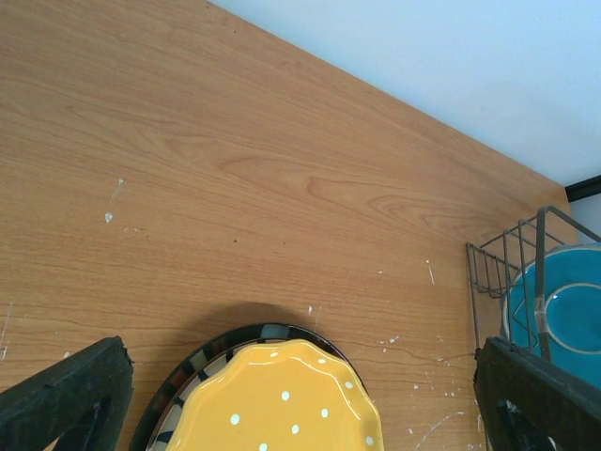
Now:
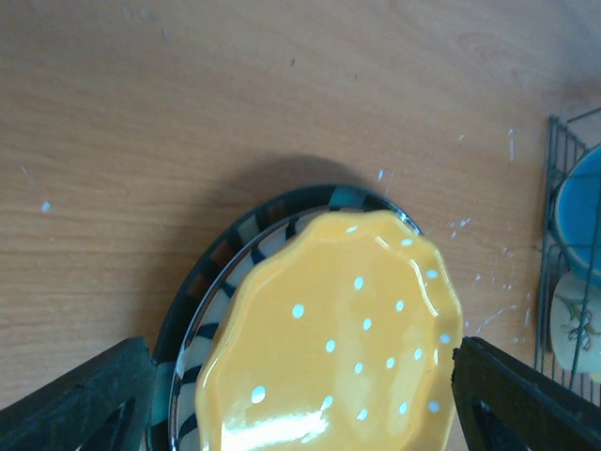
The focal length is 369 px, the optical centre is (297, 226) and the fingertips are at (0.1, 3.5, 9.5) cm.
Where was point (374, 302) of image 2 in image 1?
[300, 410]
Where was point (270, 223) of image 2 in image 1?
[215, 354]
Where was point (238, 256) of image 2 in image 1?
[189, 379]
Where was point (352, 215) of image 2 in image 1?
[275, 344]
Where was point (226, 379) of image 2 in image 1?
out of view
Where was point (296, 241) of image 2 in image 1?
[228, 365]
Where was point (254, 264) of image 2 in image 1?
[198, 384]
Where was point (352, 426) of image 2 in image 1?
out of view
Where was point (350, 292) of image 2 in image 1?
[279, 403]
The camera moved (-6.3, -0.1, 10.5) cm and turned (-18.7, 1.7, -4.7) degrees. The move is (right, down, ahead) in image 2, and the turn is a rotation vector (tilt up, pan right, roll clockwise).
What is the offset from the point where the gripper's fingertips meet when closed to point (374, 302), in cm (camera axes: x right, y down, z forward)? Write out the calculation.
Same point in image 1: (300, 410)
Lens distortion: small
Without the rotation = (300, 410) rotated by (18.7, -1.7, 4.7) degrees = (280, 276)
Shift in x = 280 - 374 = -94 px
Pixels from centre = 280 - 297 = -17 px
Depth = (focal length * move right - pixels from centre * move ahead) / shift = (369 * (-6.3) - (-17) * 10.5) / (-94) = (-2324.7 - (-178.5)) / (-94) = -2146.2 / (-94) = 22.8 cm
Right of the camera = (x - centre x) * depth / focal length = (374 - 297) * 22.8 / 369 = 4.8 cm
Down from the camera = (y - centre y) * depth / focal length = (302 - 226) * 22.8 / 369 = 4.7 cm
From the fingertips = (right, down, depth) - fingertips = (4.8, 4.7, 22.8) - (0.1, 3.5, 9.5) = (4.7, 1.2, 13.3) cm
Is that point where the fingertips would close? no
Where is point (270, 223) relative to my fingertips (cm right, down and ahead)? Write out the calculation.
Same point in image 1: (215, 354)
Lens distortion: small
Without the rotation = (215, 354) rotated by (18.7, -1.7, 4.7) degrees = (203, 222)
Shift in x = 203 - 270 = -67 px
Pixels from centre = 203 - 297 = -94 px
Depth = (focal length * move right - pixels from centre * move ahead) / shift = (369 * (-6.3) - (-94) * 10.5) / (-67) = (-2324.7 - (-987)) / (-67) = -1337.7 / (-67) = 20.0 cm
Right of the camera = (x - centre x) * depth / focal length = (270 - 297) * 20.0 / 369 = -1.5 cm
Down from the camera = (y - centre y) * depth / focal length = (223 - 226) * 20.0 / 369 = -0.2 cm
From the fingertips = (right, down, depth) - fingertips = (-1.5, -0.2, 20.0) - (0.1, 3.5, 9.5) = (-1.6, -3.7, 10.5) cm
Is that point where the fingertips would close? no
